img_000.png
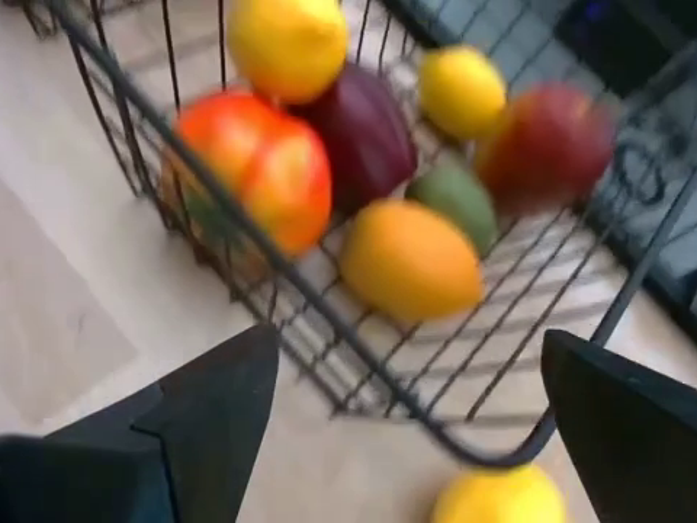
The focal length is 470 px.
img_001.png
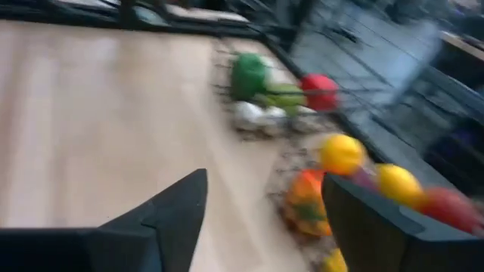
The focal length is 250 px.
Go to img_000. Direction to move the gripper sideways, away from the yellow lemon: left.
